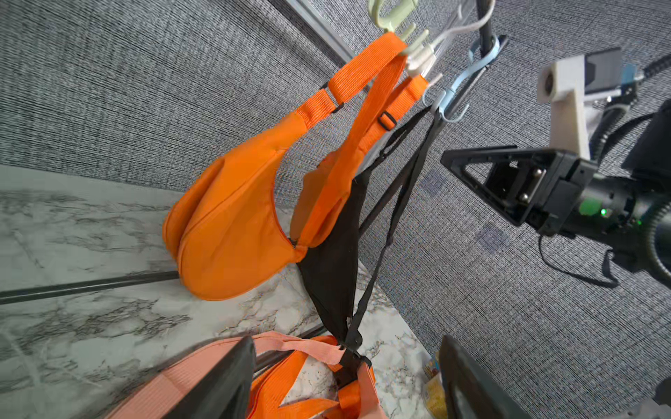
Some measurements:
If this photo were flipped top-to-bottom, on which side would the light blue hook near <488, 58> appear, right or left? right
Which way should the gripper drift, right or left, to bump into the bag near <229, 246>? left
